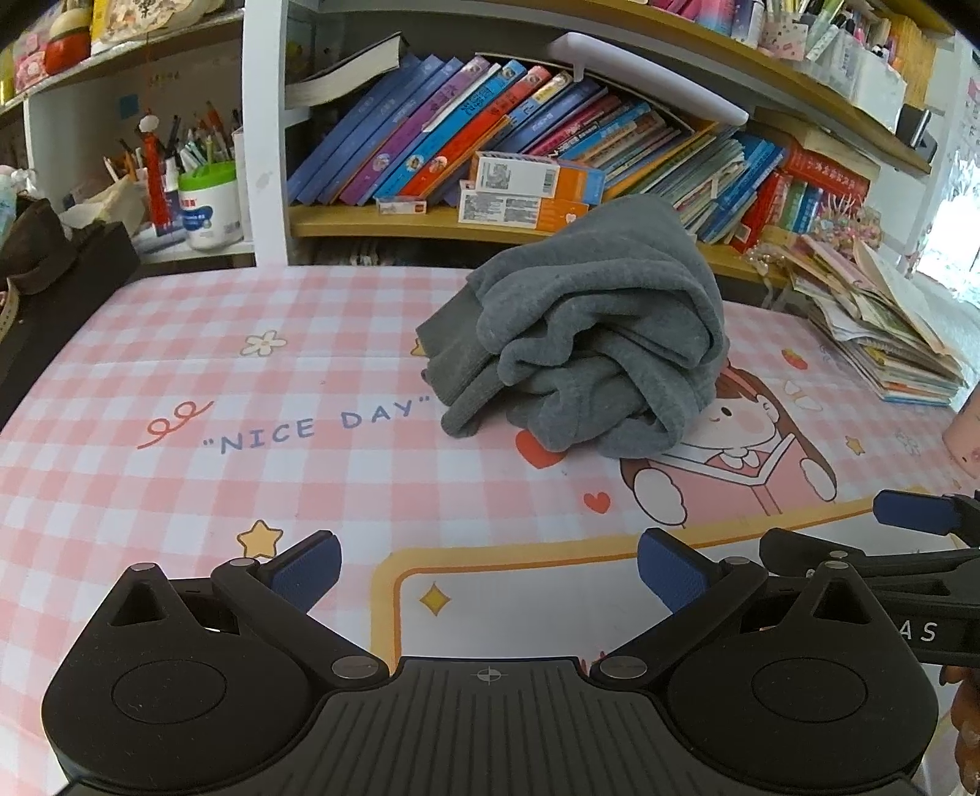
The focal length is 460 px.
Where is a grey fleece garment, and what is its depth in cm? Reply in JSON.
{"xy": [588, 342], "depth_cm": 25.6}
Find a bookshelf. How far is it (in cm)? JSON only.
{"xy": [550, 123], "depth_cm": 44.2}
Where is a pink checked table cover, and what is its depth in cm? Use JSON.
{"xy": [203, 367], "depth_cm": 30.4}
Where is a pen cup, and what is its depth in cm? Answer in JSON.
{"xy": [207, 203], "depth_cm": 41.8}
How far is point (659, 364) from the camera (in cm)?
25.2
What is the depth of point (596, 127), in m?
0.443
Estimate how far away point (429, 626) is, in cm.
19.3
